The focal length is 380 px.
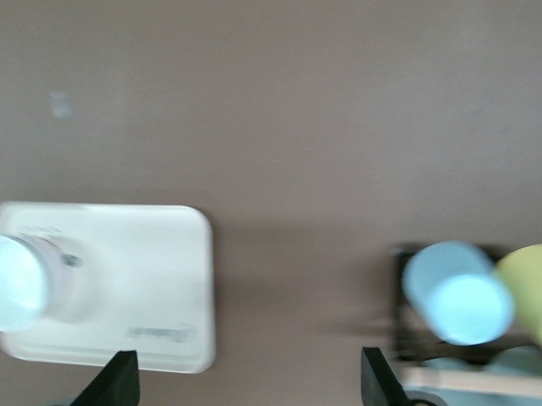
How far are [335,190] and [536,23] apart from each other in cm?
27.6

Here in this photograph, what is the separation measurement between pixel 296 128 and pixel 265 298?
0.214m

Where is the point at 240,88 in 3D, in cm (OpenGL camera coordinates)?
(-3.6, 13.7, -45.6)

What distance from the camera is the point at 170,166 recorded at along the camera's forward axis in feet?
1.566

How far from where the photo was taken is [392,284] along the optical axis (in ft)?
1.458

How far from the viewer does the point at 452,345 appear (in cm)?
43.3

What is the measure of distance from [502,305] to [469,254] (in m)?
0.065

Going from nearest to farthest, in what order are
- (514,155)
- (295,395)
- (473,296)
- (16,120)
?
(473,296)
(514,155)
(295,395)
(16,120)

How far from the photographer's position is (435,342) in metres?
0.435

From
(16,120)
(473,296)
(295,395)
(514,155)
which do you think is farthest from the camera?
(16,120)

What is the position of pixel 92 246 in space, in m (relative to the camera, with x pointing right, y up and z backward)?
(-0.238, -0.059, -0.501)

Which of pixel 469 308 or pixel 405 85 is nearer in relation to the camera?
pixel 469 308

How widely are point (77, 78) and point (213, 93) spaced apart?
0.184 meters

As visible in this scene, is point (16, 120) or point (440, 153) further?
point (16, 120)

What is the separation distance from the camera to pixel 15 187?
515 mm

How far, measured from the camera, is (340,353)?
45.9 centimetres

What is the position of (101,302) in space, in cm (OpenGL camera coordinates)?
(-22.9, -13.5, -50.4)

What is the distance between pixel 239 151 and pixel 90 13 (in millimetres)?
258

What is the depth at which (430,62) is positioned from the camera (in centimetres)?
42.1

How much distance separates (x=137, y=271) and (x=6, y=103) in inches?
11.32

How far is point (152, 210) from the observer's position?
483mm

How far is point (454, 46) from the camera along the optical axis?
0.415 metres
